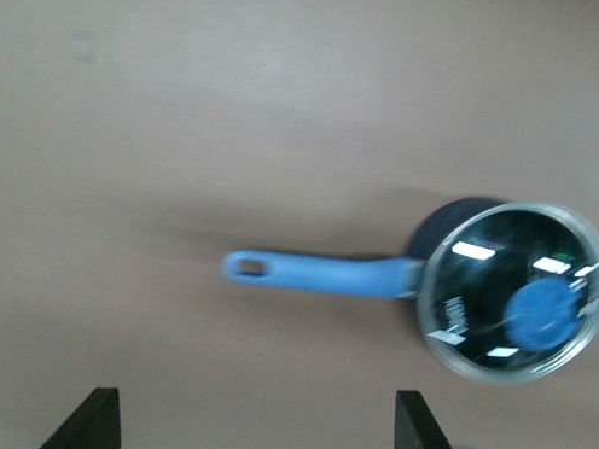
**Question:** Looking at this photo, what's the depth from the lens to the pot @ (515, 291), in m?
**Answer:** The camera is 0.383 m from the pot @ (515, 291).

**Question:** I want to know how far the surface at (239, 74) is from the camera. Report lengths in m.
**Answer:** 0.458 m.

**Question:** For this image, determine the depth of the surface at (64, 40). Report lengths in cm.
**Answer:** It's about 44.2 cm away.

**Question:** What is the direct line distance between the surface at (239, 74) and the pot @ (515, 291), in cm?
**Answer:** Approximately 31.8 cm.

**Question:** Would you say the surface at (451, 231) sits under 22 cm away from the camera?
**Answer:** no

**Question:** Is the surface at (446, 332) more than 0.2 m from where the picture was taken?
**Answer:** yes

